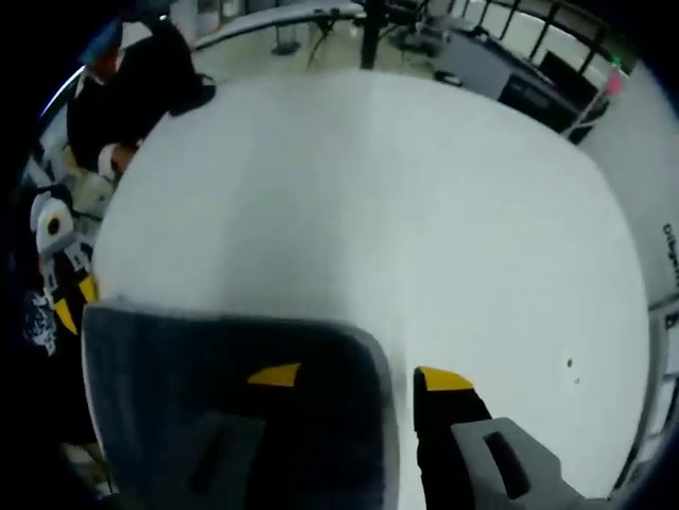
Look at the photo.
Measured from the camera, the point at (466,164) sits behind the point at (319,189) by 3.0 cm.
In this image, the depth of the point at (360,403) is roughly 11.8 cm.
Between the point at (172,208) and the point at (175,351), the one lying at greater depth is the point at (172,208).
The range from the camera to the point at (438,107) is 25.2 cm.
The z-distance from the camera to the point at (346,115) is 22.3 cm.
